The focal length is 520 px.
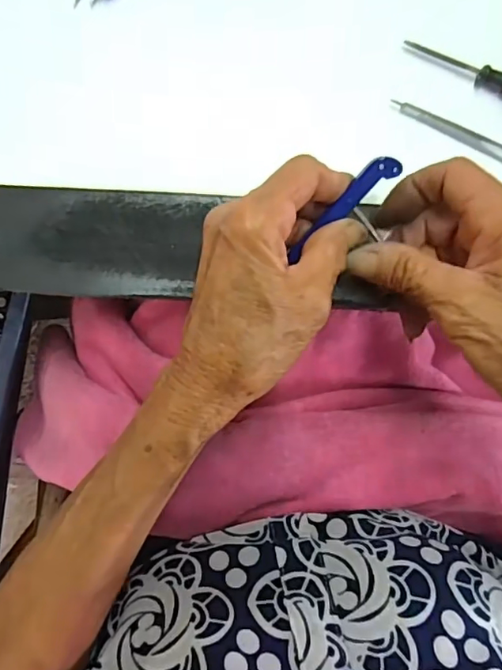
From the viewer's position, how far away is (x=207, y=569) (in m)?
0.277

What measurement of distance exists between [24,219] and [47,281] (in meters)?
0.032

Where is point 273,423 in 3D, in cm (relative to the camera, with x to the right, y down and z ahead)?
(1.3, 5.2, 31.0)

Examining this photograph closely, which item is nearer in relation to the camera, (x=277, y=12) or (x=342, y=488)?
(x=277, y=12)

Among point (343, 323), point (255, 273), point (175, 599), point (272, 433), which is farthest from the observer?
point (343, 323)

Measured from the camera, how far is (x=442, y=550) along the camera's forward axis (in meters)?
0.285

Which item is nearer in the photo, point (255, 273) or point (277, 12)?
point (255, 273)

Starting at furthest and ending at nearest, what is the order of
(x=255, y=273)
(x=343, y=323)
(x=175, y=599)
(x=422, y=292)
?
(x=343, y=323) → (x=175, y=599) → (x=422, y=292) → (x=255, y=273)

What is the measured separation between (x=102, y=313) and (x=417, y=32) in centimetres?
25.5

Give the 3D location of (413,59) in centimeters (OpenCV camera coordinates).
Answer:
(8.8, -14.9, 27.5)

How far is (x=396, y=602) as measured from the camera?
253 millimetres

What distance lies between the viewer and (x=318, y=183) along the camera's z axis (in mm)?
213

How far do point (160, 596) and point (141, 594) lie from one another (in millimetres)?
15

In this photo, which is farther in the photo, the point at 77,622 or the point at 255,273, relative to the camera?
the point at 77,622

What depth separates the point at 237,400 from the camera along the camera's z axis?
0.683 ft

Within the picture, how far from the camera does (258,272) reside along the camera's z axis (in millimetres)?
196

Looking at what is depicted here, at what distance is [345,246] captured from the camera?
23.0cm

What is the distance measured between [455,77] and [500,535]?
29.7 centimetres

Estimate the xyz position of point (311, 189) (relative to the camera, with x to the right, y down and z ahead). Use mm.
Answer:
(25, -60, 210)

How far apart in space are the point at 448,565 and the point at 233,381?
0.535 ft

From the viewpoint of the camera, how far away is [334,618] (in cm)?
24.8

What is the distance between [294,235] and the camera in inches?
9.61
